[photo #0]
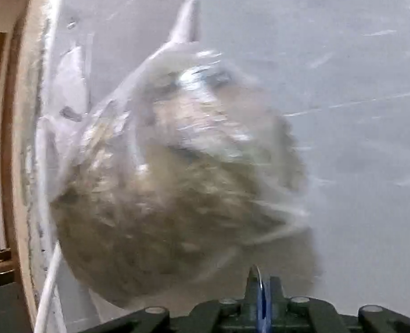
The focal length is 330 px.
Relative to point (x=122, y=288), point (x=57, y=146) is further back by 20 centimetres.
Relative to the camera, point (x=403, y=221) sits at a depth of 24 centimetres.
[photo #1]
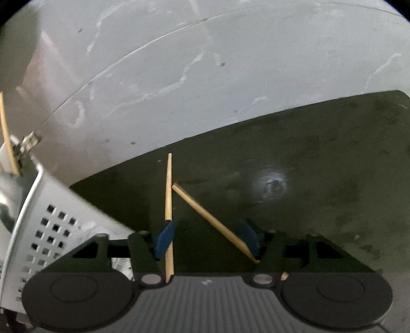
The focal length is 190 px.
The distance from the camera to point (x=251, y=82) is 22 centimetres.
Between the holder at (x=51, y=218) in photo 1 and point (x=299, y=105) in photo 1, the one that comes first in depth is the holder at (x=51, y=218) in photo 1.
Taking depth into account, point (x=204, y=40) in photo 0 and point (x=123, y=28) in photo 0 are 22 centimetres apart.
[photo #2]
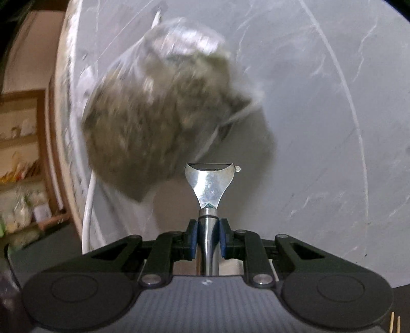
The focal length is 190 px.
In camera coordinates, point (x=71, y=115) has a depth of 46 centimetres.
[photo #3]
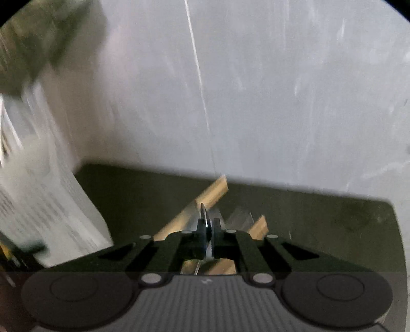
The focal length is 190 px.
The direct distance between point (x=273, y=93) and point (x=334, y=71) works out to 7 centimetres.
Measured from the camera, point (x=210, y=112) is 23 centimetres away.
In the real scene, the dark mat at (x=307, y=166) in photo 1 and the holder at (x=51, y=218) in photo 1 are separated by 23 centimetres, point to point.
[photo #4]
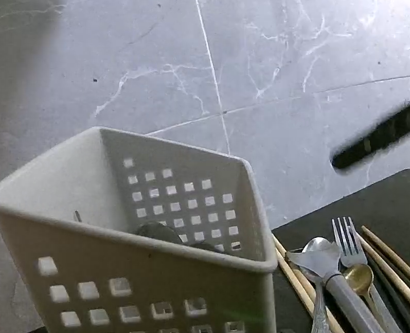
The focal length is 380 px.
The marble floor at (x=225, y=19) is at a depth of 37 centimetres.
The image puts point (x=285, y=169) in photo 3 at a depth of 25 centimetres.
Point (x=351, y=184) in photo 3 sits 22 centimetres from the camera.
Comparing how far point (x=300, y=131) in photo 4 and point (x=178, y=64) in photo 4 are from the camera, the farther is point (x=300, y=131) in photo 4.
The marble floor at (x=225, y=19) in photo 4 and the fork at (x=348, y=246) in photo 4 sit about 25 centimetres from each other.
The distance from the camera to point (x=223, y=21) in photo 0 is 40 centimetres.
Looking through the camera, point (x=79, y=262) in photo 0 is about 32 centimetres away.
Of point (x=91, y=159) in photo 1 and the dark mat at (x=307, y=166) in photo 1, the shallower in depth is the dark mat at (x=307, y=166) in photo 1.
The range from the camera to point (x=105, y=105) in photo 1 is 23 centimetres.
